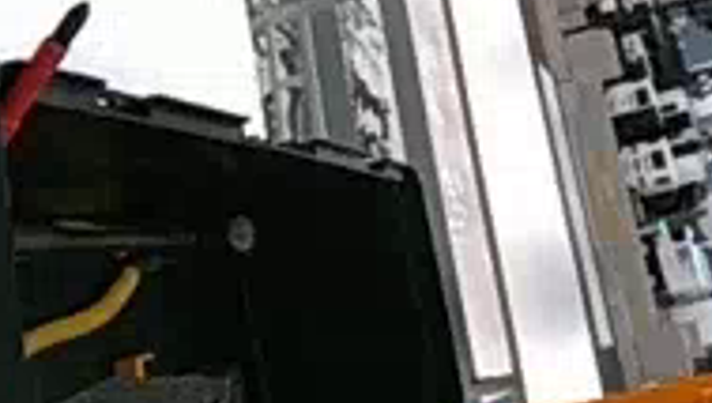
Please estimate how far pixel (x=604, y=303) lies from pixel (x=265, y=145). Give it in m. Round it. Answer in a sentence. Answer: distance from pixel (x=604, y=303) to pixel (x=265, y=145) is roughly 6.5 m
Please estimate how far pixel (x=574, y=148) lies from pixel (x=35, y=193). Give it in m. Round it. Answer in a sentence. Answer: distance from pixel (x=574, y=148) to pixel (x=35, y=193) is roughly 6.5 m
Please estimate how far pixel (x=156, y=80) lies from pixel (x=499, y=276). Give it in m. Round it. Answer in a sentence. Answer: distance from pixel (x=156, y=80) to pixel (x=499, y=276) is roughly 0.8 m
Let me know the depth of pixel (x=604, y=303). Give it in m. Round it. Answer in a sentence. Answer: The depth of pixel (x=604, y=303) is 6.5 m.
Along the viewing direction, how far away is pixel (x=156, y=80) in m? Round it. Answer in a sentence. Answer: Along the camera's viewing axis, pixel (x=156, y=80) is 0.6 m out.
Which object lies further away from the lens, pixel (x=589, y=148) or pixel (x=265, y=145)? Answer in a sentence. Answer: From the camera's viewpoint, the farther of pixel (x=589, y=148) and pixel (x=265, y=145) is pixel (x=589, y=148).
